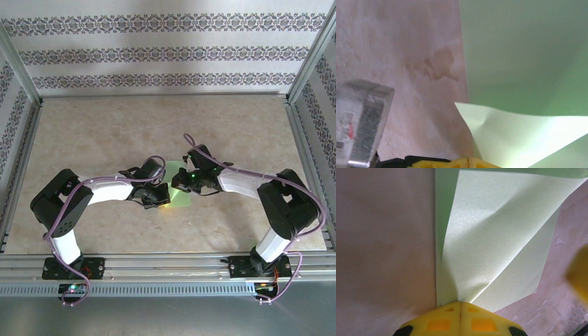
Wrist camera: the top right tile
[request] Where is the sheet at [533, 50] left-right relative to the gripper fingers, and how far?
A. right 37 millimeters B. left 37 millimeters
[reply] A. right 37 millimeters
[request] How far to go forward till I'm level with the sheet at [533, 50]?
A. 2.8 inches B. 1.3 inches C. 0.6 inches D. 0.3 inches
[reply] B. 1.3 inches
